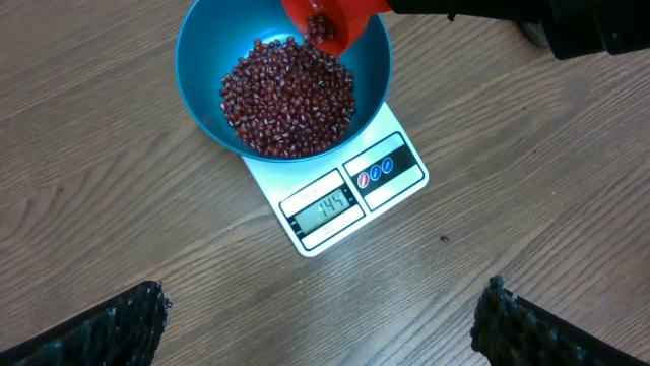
Query: Please report the left/right offset of the blue bowl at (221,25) from the gripper. (Unit: cm)
Result: Approximately 9.1 centimetres left.
Query: Determine if the end effector, advanced 15 centimetres along its pointing direction, would still be short of the blue bowl. Reply YES or NO.
Result: YES
Query: What is the fingertip distance to the white scale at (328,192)? (Unit: cm)
Result: 22.8 centimetres from the fingertips.
